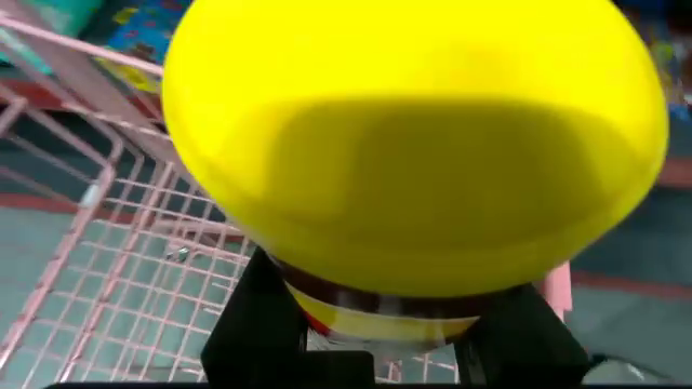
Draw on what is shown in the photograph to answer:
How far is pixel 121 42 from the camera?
528 mm

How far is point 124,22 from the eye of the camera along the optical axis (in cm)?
54.1

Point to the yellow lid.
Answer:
[417, 141]

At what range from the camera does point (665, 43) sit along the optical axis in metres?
0.514

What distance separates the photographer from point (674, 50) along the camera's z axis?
1.678 feet
